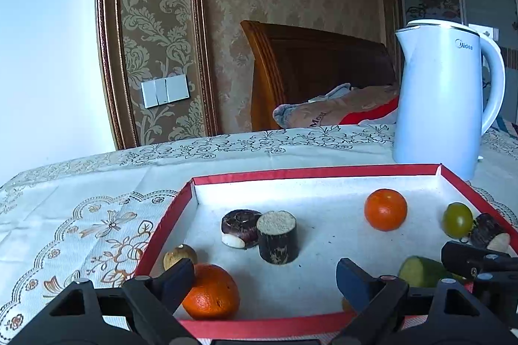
If the sugarcane stub and the tangerine near (385, 209) were swept leftward together in the camera's view, which of the sugarcane stub or the tangerine near (385, 209) would be at the back, liable to be bumped from behind?
The tangerine.

Judging sizes from this photo as if everything were the same distance away, would you overestimate or underestimate the size of the sugarcane stub relative to the white electric kettle?
Overestimate.

In image pixel coordinates, with x growing rightward, does the sugarcane stub have a larger x value than the white electric kettle?
No.

If you traced a finger across the picture starting from its right side, would it hit the large orange near (213, 294) after the green tomato near (458, 219)?
Yes.

If the large orange near (213, 294) were turned to face the white electric kettle, would it be facing to the left or right in the photo?
Right.

